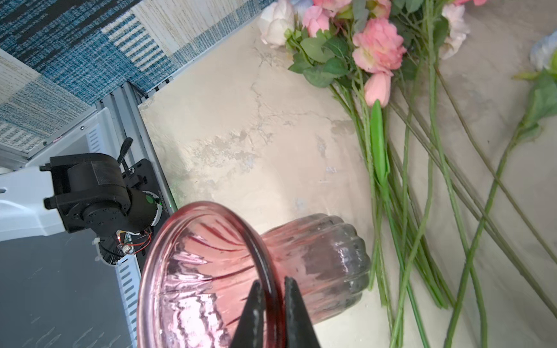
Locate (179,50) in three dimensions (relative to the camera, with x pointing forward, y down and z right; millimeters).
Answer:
(513, -279, -240)

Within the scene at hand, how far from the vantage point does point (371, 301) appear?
271mm

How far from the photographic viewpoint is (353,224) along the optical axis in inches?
11.87

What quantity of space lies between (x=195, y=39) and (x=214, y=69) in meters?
0.132

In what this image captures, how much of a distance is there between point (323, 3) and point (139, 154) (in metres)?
0.412

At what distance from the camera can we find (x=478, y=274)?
0.845 feet

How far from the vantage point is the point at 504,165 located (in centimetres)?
27.4

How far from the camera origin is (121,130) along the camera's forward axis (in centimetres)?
45.5

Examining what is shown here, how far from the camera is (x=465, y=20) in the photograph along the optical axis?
359 mm

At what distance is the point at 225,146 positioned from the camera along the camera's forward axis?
0.385 m

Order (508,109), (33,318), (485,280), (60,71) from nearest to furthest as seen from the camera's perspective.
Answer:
1. (485,280)
2. (508,109)
3. (33,318)
4. (60,71)

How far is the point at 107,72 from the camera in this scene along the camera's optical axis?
466 millimetres

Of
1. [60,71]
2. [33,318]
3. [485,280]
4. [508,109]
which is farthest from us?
[60,71]

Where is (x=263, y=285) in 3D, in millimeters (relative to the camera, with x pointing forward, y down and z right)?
(86, 41, -6)

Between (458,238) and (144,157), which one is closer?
(458,238)

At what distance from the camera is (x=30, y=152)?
0.495m

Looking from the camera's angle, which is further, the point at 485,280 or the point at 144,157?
the point at 144,157

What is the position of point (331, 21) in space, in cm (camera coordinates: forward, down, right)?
(33.7, -22.3, 8.2)

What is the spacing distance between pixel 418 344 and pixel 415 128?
0.844ft

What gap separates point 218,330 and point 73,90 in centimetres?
58.5

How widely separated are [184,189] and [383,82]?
1.120ft

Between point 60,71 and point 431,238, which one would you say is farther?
point 60,71

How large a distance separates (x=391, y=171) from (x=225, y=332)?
27.8cm
